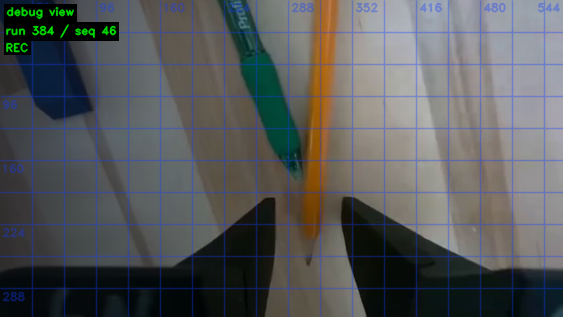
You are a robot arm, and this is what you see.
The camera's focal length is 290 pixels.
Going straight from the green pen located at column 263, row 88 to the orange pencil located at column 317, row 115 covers 0.018 m.
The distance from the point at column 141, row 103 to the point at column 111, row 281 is 0.077 m.
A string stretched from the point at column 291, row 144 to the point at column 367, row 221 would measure 0.032 m.
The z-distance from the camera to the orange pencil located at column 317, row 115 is 0.087 m.
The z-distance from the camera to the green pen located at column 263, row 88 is 0.087 m.
